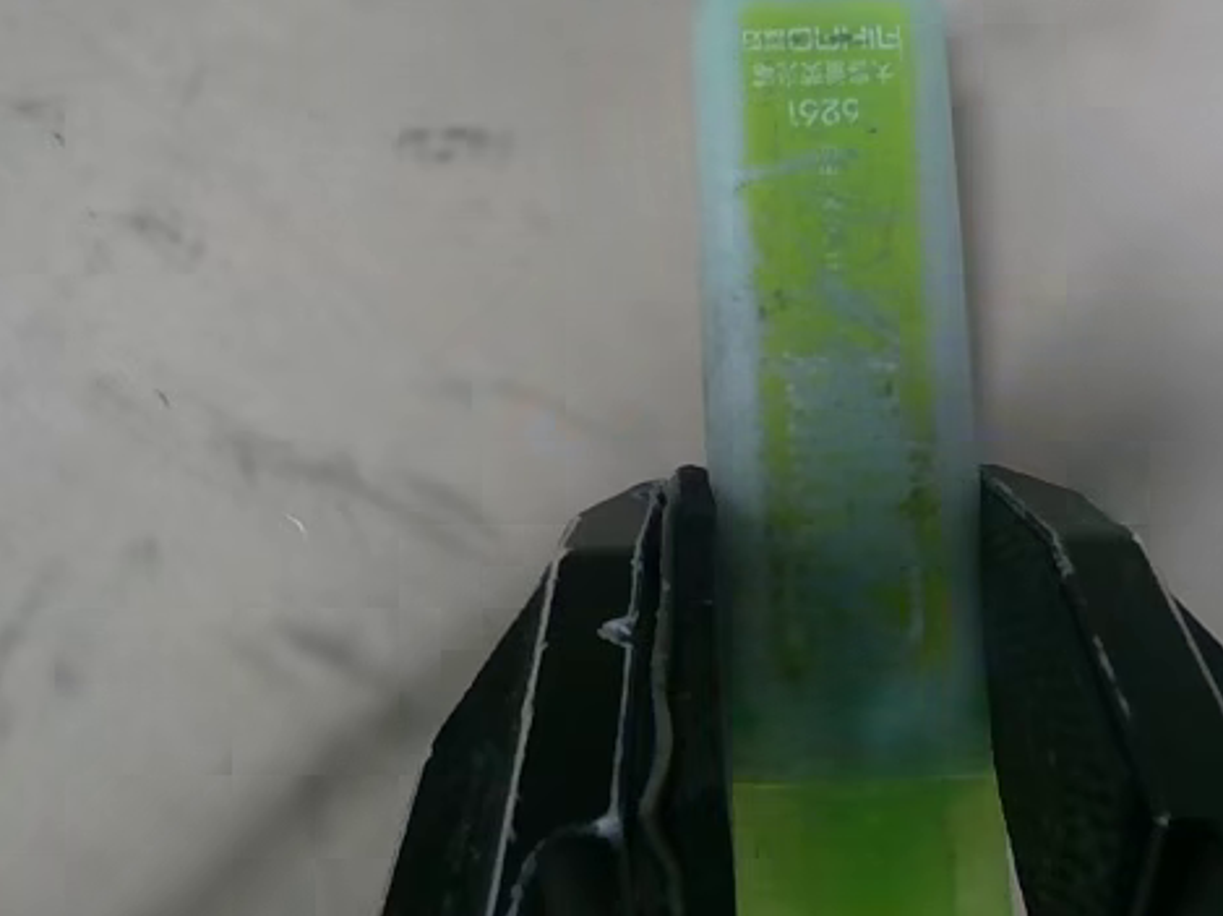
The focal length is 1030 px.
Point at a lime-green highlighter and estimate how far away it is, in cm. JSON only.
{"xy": [869, 831], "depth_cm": 8.5}
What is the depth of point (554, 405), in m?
0.11
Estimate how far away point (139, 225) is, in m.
0.12
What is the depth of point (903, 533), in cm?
8.8
